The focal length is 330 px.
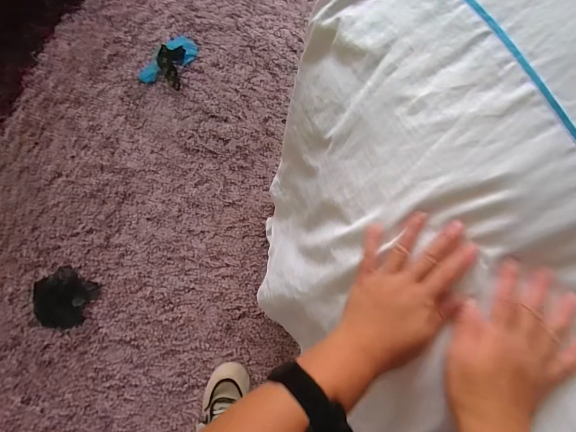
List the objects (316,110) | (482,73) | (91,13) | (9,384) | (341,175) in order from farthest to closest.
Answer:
(91,13) → (9,384) → (316,110) → (341,175) → (482,73)

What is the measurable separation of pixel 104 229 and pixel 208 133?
350mm

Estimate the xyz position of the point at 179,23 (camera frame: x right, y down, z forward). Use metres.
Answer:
(-0.294, -0.521, 0.896)

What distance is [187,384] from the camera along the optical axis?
771 millimetres

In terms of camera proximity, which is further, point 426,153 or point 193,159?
point 193,159

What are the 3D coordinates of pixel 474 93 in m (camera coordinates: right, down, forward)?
(0.185, -0.122, 0.331)

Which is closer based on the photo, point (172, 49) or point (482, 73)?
point (482, 73)

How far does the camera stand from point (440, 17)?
36.4cm

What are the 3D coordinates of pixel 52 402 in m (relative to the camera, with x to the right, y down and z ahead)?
(-0.532, 0.422, 0.751)

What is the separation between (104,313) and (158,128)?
0.473m

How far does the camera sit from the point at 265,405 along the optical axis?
23.9 cm

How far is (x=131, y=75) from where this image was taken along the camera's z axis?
875mm

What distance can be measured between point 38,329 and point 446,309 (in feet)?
2.885

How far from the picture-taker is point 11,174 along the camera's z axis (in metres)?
0.839

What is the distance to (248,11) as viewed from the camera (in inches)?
36.00

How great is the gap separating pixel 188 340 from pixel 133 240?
276mm

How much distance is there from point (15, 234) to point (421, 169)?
93.1 cm

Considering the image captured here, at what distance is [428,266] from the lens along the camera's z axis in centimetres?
31.2

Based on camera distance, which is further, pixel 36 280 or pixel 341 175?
pixel 36 280

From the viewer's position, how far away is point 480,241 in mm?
312

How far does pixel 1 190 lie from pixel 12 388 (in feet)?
1.541

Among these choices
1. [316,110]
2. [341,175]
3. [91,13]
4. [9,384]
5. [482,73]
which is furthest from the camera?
[91,13]

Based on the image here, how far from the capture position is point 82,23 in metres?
0.886
